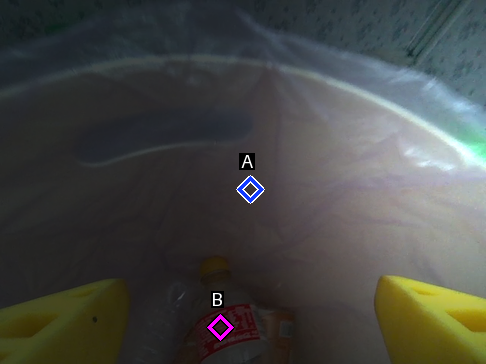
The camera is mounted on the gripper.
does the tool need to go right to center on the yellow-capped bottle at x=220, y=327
No
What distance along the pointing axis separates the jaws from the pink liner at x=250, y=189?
13.0 cm
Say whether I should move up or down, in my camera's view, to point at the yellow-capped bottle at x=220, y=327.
Down
